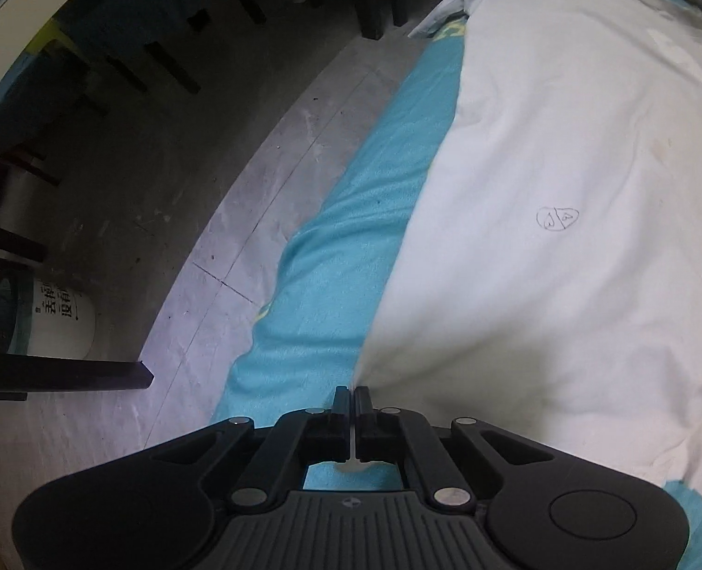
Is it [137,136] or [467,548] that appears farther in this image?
[137,136]

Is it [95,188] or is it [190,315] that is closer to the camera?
[190,315]

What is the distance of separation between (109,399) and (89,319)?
0.889 ft

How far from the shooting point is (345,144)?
0.784 metres

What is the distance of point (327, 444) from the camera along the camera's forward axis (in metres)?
0.100

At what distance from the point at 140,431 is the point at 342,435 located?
1.030m

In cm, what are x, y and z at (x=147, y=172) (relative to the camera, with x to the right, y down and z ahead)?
(-62.6, -36.0, 89.9)

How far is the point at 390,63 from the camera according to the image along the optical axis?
2.707 feet

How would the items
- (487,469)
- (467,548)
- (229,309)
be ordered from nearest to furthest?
(467,548) < (487,469) < (229,309)

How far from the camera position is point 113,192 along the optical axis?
3.017 ft

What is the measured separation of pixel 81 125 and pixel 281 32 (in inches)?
35.15

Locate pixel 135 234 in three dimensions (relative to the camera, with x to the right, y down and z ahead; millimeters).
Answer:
(-638, -162, 876)

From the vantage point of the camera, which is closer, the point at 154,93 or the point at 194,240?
the point at 194,240

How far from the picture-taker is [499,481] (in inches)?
2.33

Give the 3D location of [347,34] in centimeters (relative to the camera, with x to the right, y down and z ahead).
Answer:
(-1.3, -79.8, 88.3)

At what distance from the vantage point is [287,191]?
0.790m

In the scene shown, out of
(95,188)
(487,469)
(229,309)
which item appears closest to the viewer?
(487,469)

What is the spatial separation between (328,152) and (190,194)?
1.268 ft

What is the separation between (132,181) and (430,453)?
1.159 metres

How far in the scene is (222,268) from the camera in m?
0.801

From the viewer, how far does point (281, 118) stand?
2.744ft

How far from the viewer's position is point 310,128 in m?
0.812

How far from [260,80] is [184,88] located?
12.25 inches
